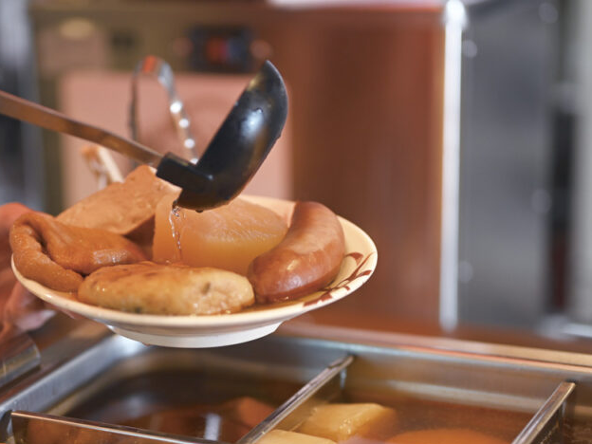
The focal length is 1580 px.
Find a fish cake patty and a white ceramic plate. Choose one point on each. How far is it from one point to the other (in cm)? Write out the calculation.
Fish cake patty: at (166, 288), depth ≈ 79.4 cm
White ceramic plate: at (231, 322), depth ≈ 78.7 cm
Offset across the image ≈ 3.7 cm
Depth offset = 79.4 - 78.7 = 0.7 cm
Distance = √(offset across the image² + depth offset²) = √(3.7² + 0.7²) = 3.8 cm
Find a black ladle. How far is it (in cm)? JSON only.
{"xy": [169, 166], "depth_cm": 80.5}
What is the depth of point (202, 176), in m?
0.802
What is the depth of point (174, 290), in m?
0.793
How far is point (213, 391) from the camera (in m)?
0.968
